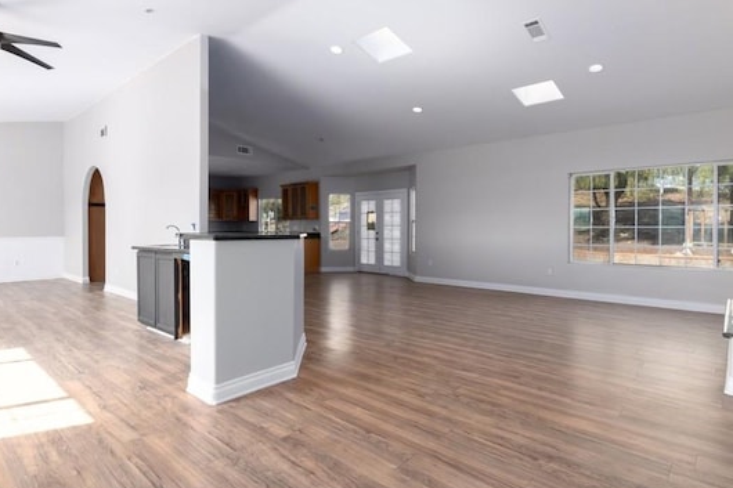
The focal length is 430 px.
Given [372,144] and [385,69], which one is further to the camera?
[372,144]

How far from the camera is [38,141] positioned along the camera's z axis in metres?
8.48

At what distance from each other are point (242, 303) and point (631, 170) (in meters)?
6.24

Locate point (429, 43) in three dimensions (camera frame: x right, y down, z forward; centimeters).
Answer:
(73, -234, 489)

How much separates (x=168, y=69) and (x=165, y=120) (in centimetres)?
65

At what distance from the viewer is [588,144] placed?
6755mm

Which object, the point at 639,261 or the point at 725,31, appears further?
the point at 639,261

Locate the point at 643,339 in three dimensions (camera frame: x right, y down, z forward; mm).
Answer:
(2818, 964, 4452)

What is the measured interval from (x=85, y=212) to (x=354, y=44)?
252 inches

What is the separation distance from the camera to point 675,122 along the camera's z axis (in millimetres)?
6027

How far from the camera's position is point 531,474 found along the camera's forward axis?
1998mm

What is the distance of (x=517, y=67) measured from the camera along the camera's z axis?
520 centimetres

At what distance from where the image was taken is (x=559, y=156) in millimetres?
7042

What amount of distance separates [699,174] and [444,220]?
4030 millimetres

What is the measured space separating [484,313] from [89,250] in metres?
7.56

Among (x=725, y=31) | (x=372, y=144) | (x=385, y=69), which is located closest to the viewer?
(x=725, y=31)

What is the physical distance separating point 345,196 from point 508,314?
6.10 meters

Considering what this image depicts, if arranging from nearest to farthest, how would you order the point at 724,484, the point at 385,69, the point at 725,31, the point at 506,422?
the point at 724,484 < the point at 506,422 < the point at 725,31 < the point at 385,69

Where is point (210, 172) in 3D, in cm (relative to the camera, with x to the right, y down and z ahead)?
(-443, -206, 1195)

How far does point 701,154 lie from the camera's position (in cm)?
588

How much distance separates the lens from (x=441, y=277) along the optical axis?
873cm

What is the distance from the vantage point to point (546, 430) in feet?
7.96

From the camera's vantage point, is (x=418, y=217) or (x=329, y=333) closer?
(x=329, y=333)
